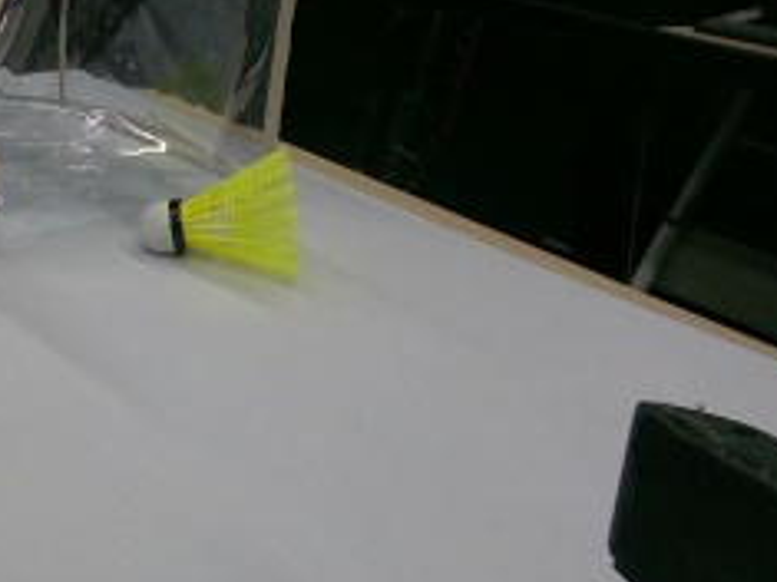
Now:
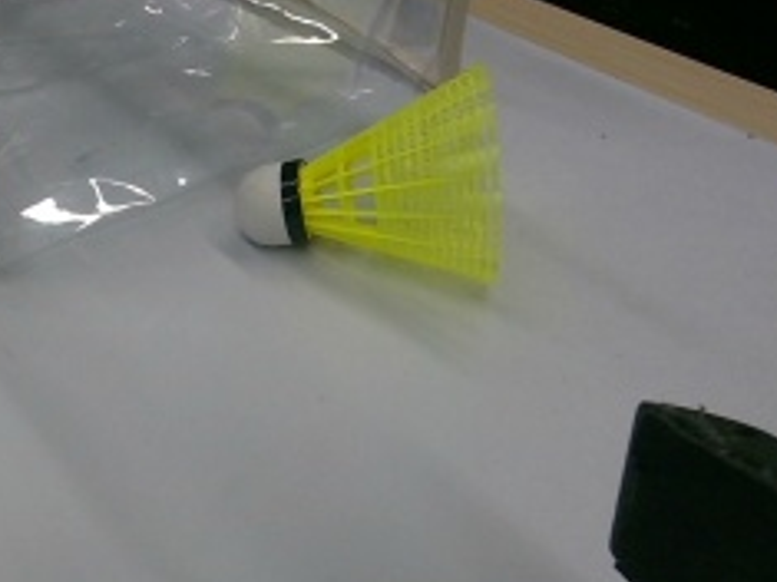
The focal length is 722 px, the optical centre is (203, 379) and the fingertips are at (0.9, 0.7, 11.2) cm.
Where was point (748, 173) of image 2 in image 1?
[444, 244]
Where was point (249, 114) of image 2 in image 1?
[138, 188]
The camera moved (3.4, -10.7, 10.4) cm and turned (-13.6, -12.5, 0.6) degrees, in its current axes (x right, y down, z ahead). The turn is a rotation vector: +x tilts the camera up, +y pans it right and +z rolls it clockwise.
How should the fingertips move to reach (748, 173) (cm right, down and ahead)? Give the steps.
Match in image 1: (444, 244)
Lens distortion: small
Without the rotation = (444, 244) rotated by (13.6, 12.5, -0.6) degrees = (664, 23)
Shift in y = 23 - 173 = -150 px
Pixels from centre = 23 - 379 = -356 px
Depth = (focal length × move down - pixels from centre × move ahead) / shift = (722 × (-10.7) - (-356) × 10.4) / (-150) = (-7725.4 - (-3702.4)) / (-150) = -4023 / (-150) = 26.8 cm
Right of the camera ≈ 20.5 cm
Down from the camera ≈ -7.8 cm
From the fingertips = (right, down, depth) - fingertips = (20.5, -7.8, 26.8) - (0.9, 0.7, 11.2) = (19.6, -8.5, 15.6) cm
Between the fingers? no
